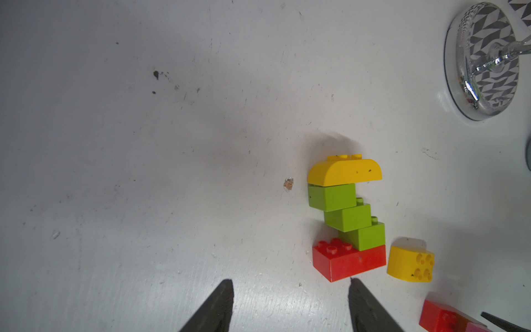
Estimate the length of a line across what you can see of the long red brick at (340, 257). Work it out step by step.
Physical size ~ 7.1 cm
Edge pixels: (313, 264), (385, 248)
Size in the image = sqrt((385 - 313)**2 + (264 - 248)**2) = 74 px
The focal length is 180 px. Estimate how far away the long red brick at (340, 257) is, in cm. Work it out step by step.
Depth = focal length * physical size / size in the image = 180 * 7.1 / 74 = 17.3 cm
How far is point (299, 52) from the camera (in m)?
0.185
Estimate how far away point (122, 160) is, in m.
0.135
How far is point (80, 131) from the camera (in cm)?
12.7
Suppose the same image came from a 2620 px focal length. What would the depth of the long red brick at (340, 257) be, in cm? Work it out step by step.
Depth = focal length * physical size / size in the image = 2620 * 7.1 / 74 = 251.4 cm
